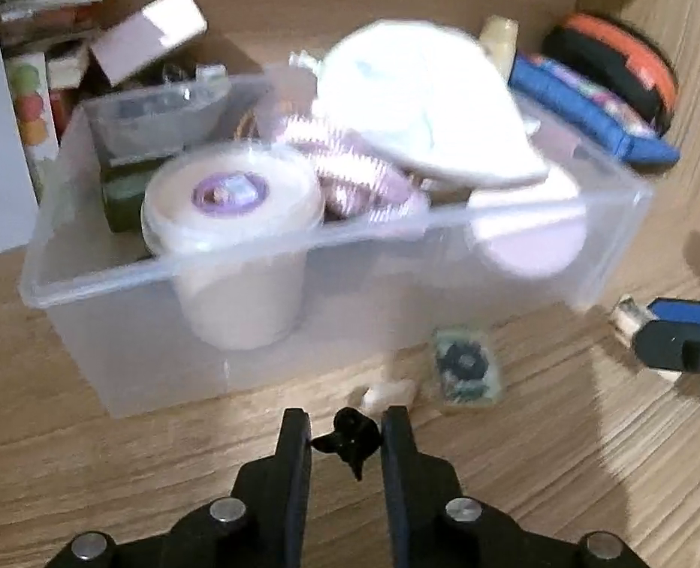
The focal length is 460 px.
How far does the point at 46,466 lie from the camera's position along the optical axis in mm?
139

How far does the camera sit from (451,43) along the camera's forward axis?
191 mm

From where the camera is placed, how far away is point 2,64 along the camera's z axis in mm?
164

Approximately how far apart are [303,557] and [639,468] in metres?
0.146

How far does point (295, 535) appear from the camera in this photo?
77mm

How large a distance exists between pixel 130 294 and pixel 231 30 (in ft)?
0.961

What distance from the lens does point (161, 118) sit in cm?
23.6

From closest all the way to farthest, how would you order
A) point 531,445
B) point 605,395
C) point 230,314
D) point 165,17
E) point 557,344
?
point 230,314 → point 531,445 → point 605,395 → point 557,344 → point 165,17

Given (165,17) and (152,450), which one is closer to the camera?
(152,450)

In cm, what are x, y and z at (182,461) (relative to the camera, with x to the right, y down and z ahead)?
(-6.1, 6.4, 15.2)

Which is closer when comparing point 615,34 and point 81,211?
point 81,211

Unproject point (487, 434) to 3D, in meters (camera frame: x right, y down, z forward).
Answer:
(0.055, 0.060, 0.173)

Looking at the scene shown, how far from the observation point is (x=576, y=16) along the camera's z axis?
388mm

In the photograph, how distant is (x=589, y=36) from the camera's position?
0.368 meters

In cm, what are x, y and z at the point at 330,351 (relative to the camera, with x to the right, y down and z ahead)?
(-0.8, 2.7, 18.1)

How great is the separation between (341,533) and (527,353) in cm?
12.3

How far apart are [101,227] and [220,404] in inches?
4.53

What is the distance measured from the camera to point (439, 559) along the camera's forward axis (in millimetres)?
69

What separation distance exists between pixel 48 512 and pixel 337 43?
39.8cm

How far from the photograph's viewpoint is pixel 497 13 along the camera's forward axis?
410mm

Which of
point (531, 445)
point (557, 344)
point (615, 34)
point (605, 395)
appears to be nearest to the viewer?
point (531, 445)

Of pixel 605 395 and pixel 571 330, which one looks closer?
pixel 605 395

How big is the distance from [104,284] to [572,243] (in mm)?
185
